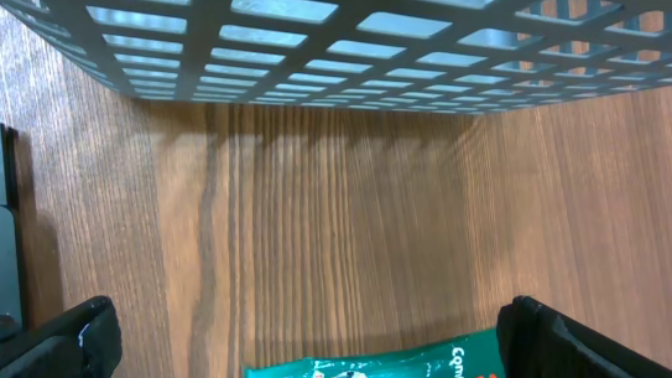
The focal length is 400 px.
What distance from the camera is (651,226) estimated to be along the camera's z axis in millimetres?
505

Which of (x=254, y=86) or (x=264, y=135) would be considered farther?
(x=264, y=135)

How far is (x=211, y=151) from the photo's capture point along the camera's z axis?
29.9 centimetres

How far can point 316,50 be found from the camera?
0.488 feet

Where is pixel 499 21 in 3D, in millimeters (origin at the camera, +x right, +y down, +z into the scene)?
(50, -51, 123)

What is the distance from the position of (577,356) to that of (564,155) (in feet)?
1.432

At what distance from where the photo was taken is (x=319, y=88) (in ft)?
0.719

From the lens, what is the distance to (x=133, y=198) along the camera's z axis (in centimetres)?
27.6

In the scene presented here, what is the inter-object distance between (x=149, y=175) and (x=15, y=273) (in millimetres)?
98

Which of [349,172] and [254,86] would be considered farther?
[349,172]

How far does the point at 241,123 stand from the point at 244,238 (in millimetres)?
89

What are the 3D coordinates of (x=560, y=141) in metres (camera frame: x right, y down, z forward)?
(0.244, -0.052, 0.449)

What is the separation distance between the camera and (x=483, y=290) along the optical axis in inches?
15.60

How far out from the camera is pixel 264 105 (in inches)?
12.54

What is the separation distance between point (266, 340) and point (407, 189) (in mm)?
175

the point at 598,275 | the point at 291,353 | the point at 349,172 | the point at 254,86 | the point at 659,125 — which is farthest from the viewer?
the point at 659,125

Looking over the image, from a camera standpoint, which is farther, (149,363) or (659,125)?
(659,125)

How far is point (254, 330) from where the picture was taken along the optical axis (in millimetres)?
307

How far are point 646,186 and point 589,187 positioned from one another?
0.101 metres

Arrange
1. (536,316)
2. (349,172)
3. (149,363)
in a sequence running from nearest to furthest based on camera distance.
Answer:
(536,316) → (149,363) → (349,172)

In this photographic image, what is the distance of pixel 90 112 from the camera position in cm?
26.8

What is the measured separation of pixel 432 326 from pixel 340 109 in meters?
0.211

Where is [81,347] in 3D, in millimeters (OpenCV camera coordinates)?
(-51, 32, 78)
